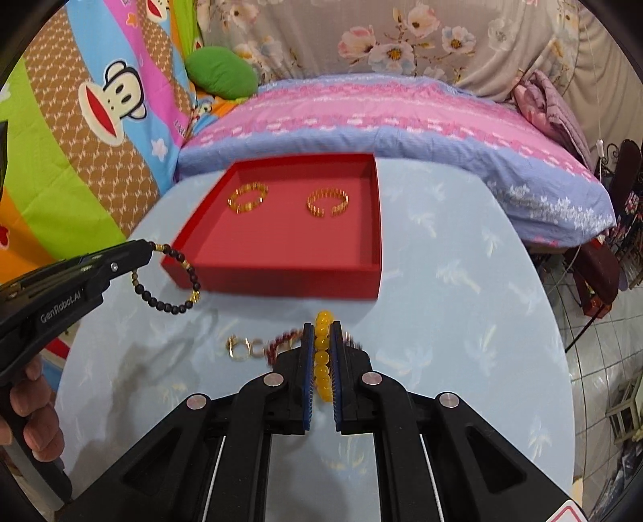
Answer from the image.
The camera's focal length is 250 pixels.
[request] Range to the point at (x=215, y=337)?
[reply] approximately 23.5 centimetres
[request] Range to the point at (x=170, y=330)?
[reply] approximately 24.3 centimetres
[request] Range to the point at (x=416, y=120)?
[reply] approximately 50.8 centimetres
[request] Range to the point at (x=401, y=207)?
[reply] approximately 33.2 centimetres
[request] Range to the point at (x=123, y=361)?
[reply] approximately 21.7 centimetres
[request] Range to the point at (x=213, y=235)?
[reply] approximately 33.5 centimetres
